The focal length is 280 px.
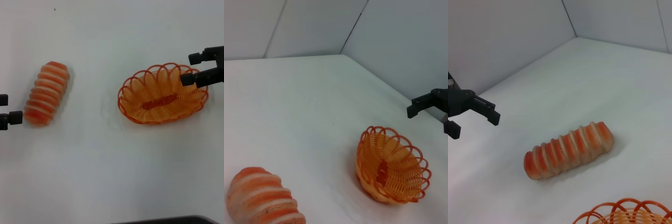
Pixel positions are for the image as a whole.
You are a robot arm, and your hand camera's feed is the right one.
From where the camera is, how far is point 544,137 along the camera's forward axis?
21.17 inches

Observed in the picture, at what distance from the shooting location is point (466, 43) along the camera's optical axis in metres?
0.818

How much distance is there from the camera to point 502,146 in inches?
22.78

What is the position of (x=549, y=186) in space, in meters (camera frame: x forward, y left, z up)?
(0.424, 0.016, -0.112)

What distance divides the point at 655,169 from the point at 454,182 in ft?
1.222

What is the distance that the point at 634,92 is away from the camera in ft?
1.736

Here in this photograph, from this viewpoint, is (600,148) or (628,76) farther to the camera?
(628,76)

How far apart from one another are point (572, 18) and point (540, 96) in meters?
0.346

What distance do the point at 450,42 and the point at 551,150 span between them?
52.8cm

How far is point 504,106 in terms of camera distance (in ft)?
2.423

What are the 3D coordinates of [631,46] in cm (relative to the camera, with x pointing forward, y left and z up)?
(70.5, -17.9, 16.7)

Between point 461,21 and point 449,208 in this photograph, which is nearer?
point 449,208

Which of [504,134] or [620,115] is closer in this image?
[620,115]

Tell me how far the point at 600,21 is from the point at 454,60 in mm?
422

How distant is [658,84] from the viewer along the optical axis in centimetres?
51.4

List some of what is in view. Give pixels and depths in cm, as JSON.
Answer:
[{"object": "bread", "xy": [570, 149], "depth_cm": 42.0}]

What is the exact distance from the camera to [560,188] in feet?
1.346

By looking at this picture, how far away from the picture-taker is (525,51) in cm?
90.0
